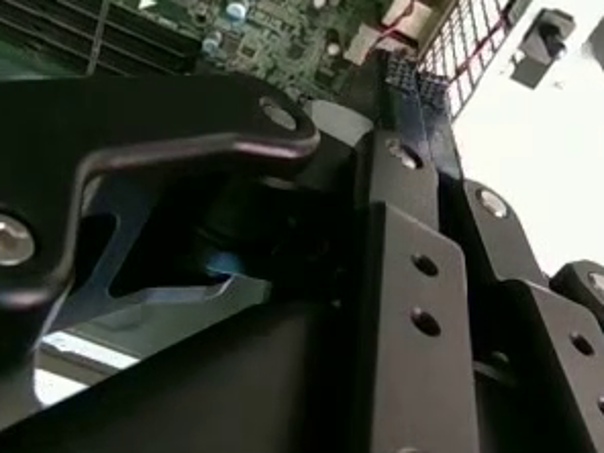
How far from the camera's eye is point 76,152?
3.54 inches

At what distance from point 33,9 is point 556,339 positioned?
31.4 centimetres

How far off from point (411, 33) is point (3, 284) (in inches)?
10.53

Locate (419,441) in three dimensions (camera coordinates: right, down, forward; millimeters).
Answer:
(11, 19, 72)

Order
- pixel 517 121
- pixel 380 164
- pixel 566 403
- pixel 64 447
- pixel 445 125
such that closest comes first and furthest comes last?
pixel 64 447, pixel 566 403, pixel 380 164, pixel 445 125, pixel 517 121

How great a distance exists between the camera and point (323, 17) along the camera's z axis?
0.347m

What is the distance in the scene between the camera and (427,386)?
0.259 feet

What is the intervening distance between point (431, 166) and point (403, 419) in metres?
0.066

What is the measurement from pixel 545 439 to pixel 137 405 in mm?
47

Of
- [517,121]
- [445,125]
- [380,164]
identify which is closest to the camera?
[380,164]

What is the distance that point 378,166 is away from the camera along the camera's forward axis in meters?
0.120

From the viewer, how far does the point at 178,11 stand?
1.152ft

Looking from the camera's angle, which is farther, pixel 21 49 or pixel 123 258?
pixel 21 49

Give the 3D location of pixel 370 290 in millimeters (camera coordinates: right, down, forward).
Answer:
(8, 7, 89)

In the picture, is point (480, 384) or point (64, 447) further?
point (480, 384)

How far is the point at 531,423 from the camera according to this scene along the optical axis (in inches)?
3.73

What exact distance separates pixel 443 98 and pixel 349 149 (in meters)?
0.040

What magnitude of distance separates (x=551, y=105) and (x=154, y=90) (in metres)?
0.310

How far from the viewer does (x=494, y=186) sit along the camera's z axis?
411mm

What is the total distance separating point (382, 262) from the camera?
0.307 feet

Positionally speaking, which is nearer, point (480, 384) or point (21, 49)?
point (480, 384)

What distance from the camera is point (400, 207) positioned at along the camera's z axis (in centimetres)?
11.2

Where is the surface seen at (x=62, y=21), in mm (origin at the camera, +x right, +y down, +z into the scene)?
(-104, -89, 357)
